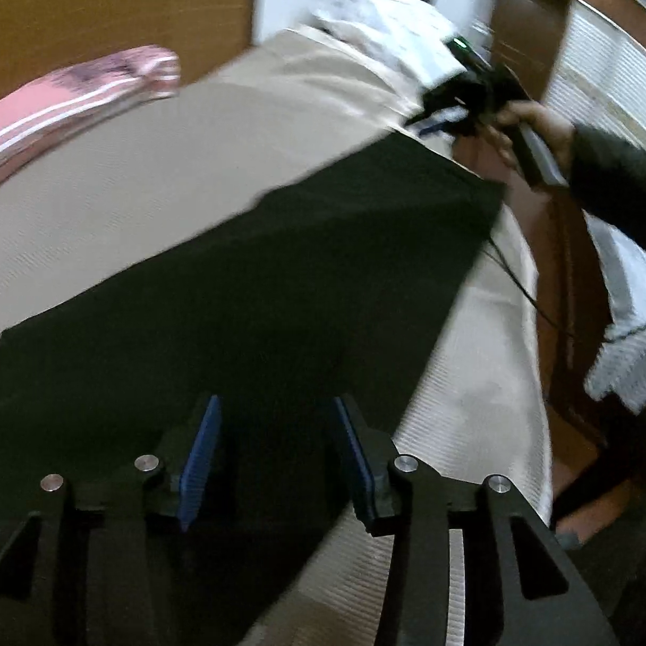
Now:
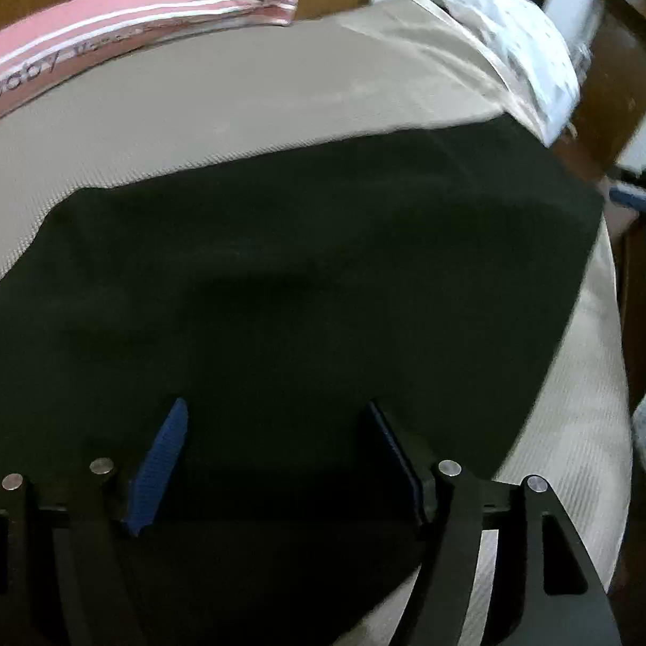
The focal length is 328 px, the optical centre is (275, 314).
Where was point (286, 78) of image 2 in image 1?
[167, 161]
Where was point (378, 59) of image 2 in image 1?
[256, 111]
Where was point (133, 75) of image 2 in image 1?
[43, 184]
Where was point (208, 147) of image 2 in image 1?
[106, 252]
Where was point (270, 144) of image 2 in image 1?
[153, 237]
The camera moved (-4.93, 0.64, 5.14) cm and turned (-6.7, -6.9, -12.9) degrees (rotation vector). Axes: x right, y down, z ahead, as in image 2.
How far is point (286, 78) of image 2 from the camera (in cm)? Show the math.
In image 1: (167, 161)
Lens distortion: too large to triangulate
Depth by eye ~ 27.2 cm
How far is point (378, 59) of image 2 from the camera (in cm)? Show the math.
In image 1: (256, 111)
Lens distortion: too large to triangulate
Depth by eye ~ 34.0 cm
